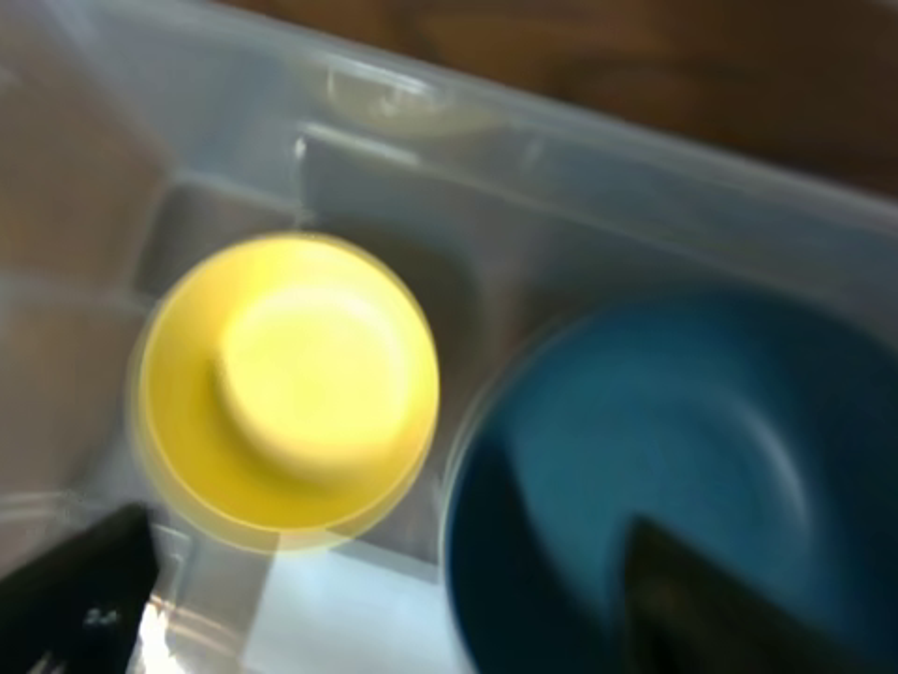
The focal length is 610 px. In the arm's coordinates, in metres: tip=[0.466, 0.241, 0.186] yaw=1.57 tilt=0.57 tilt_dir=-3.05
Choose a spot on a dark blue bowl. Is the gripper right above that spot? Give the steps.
Dark blue bowl: pixel (840, 470)
Where the gripper would land: (401, 474)
Gap right in the picture ≈ 0.149 m
Gap up in the picture ≈ 0.005 m
Picture right, in the arm's axes = (cos(yaw), sin(yaw)) = (cos(1.57), sin(1.57)) = (0.001, 1.000)
Picture up, in the arm's axes = (-sin(yaw), cos(yaw)) = (-1.000, 0.001)
Move = gap right × picture right + gap up × picture up = 0.149 × (0.001, 1.000) + 0.005 × (-1.000, 0.001) = (-0.005, 0.149) m
Goal = tip + move = (0.466, 0.241) + (-0.005, 0.149) = (0.461, 0.390) m
Length of the move = √((-0.005)² + 0.149²) = 0.149 m
Lined up (within 0.02 m)? 0.149 ≥ 0.02, so no
